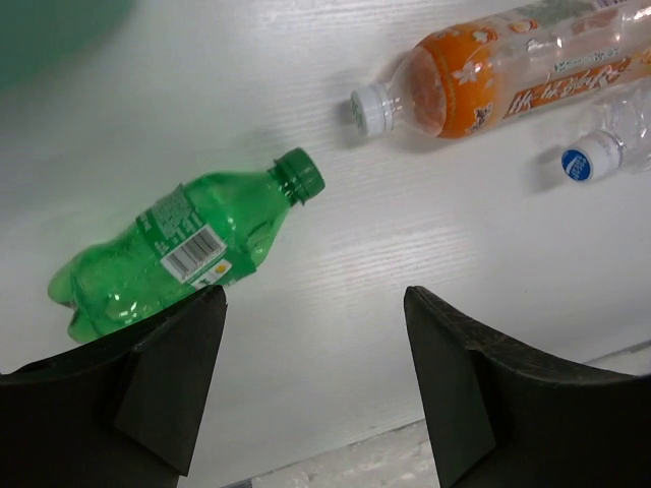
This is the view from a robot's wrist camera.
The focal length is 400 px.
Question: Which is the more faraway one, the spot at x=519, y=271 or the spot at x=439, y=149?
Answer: the spot at x=519, y=271

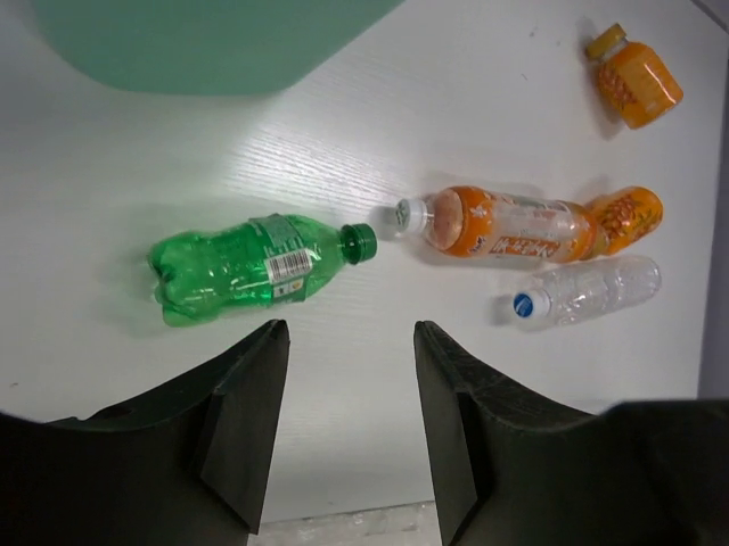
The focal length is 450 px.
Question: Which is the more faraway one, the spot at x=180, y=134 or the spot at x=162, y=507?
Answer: the spot at x=180, y=134

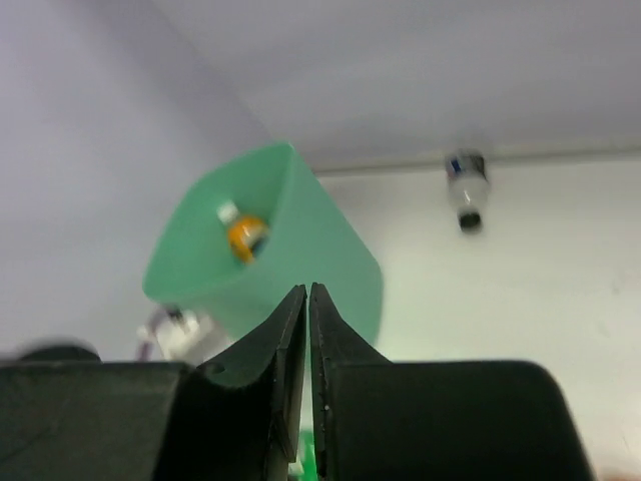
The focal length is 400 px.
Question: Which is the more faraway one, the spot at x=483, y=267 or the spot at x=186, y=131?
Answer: the spot at x=186, y=131

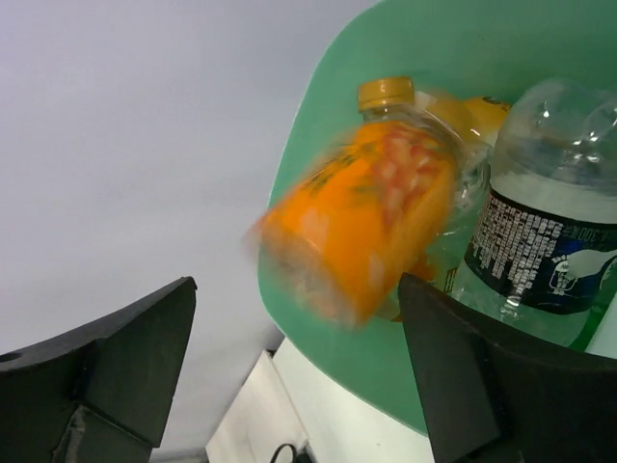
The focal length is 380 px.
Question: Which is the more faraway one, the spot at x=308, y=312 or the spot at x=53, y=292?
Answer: the spot at x=53, y=292

